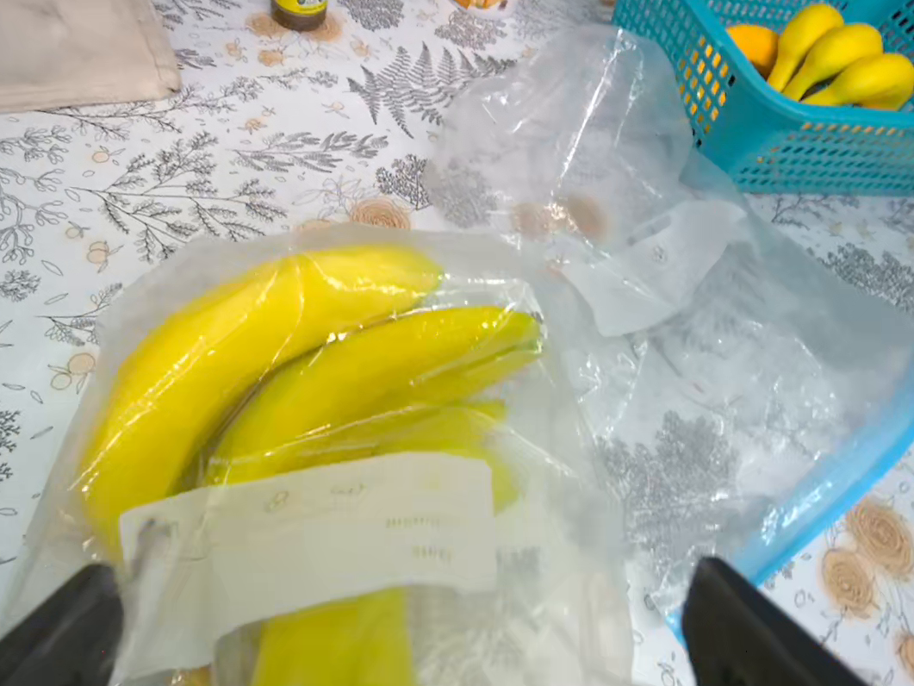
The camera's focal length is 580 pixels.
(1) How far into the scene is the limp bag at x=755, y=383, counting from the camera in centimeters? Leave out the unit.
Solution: 36.2
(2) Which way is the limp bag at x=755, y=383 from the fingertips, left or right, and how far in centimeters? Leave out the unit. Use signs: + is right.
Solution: 22.5
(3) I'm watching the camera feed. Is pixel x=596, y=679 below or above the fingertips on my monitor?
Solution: below
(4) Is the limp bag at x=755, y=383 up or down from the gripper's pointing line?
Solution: down
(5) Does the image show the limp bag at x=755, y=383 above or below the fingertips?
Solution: above
